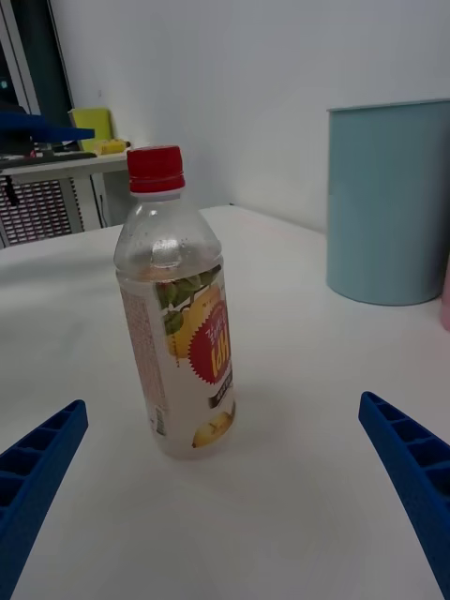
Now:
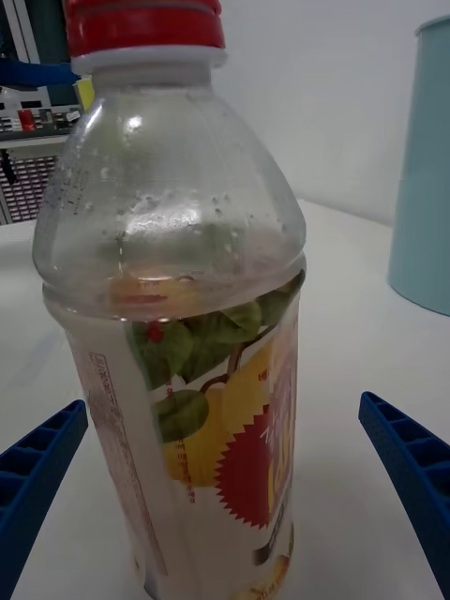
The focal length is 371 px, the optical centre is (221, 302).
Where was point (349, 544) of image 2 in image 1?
[269, 417]
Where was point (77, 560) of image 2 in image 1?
[116, 431]
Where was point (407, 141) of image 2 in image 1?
[328, 181]
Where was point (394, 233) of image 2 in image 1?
[326, 245]
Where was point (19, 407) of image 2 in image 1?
[64, 365]
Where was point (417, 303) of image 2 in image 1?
[342, 294]
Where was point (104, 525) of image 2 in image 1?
[130, 417]
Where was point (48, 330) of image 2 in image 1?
[75, 320]
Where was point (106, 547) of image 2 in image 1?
[132, 426]
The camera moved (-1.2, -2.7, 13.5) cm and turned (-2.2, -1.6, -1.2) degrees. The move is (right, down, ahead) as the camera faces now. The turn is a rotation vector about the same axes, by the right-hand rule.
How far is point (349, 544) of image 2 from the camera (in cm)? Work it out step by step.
Match in image 1: (269, 417)
Lens distortion: small
Without the rotation = (269, 417) rotated by (2.2, 1.6, 1.2) degrees = (277, 403)
Shift in y = 403 − 544 = -141 px
Pixels from centre = 403 − 302 = 101 px
Depth = (focal length × move down − pixels from centre × move ahead) / shift = (371 × (-2.7) − 101 × 13.5) / (-141) = (-1001.7 − 1363.5) / (-141) = -2365.2 / (-141) = 16.8 cm
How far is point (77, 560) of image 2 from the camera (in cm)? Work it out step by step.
Match in image 1: (116, 431)
Lens distortion: small
Without the rotation = (116, 431) rotated by (2.2, 1.6, 1.2) degrees = (126, 412)
Shift in y = 412 − 560 = -148 px
Pixels from centre = 412 − 302 = 110 px
Depth = (focal length × move down − pixels from centre × move ahead) / shift = (371 × (-2.7) − 110 × 13.5) / (-148) = (-1001.7 − 1485) / (-148) = -2486.7 / (-148) = 16.8 cm
